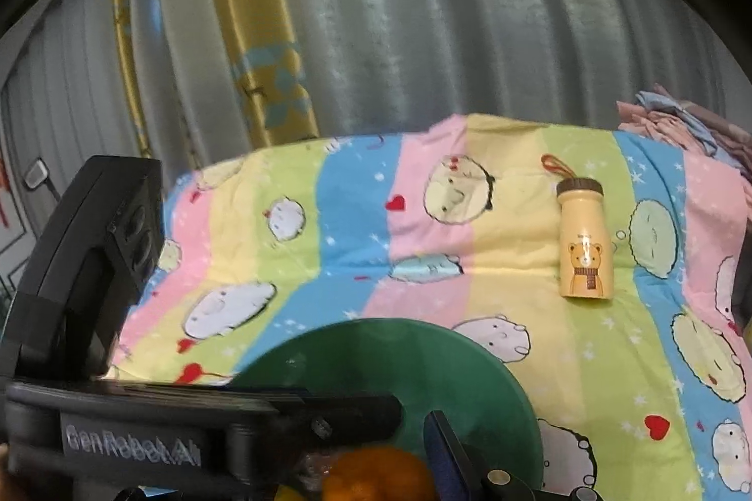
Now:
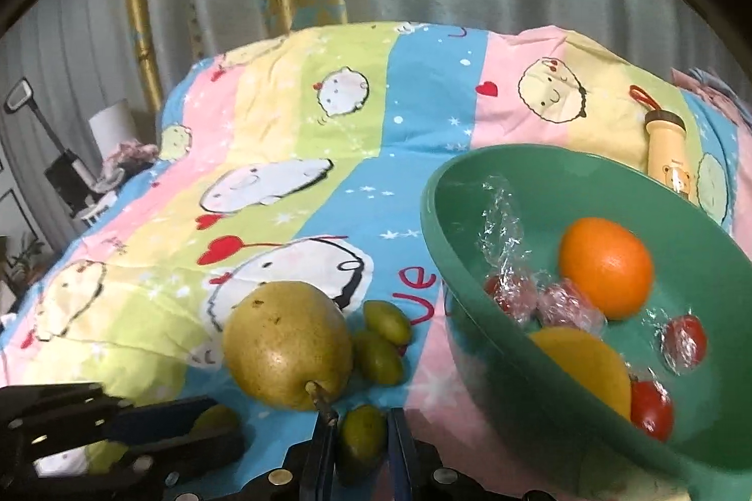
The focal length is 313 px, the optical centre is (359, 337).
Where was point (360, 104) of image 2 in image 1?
[300, 229]
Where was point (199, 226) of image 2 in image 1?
[179, 349]
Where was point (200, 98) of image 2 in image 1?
[184, 217]
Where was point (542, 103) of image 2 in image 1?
[444, 209]
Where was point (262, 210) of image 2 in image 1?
[218, 342]
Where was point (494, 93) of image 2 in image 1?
[402, 207]
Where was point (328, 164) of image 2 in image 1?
[273, 291]
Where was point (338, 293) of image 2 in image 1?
hidden
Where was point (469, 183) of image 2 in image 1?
[291, 361]
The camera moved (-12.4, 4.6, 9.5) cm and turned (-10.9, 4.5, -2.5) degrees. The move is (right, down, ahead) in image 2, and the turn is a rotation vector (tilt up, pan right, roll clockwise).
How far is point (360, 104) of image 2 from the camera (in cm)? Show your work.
Same point in image 1: (300, 229)
Lens distortion: too large to triangulate
Depth by eye ≈ 33.5 cm
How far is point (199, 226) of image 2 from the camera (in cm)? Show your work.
Same point in image 1: (179, 349)
Lens distortion: too large to triangulate
Depth by eye ≈ 27.8 cm
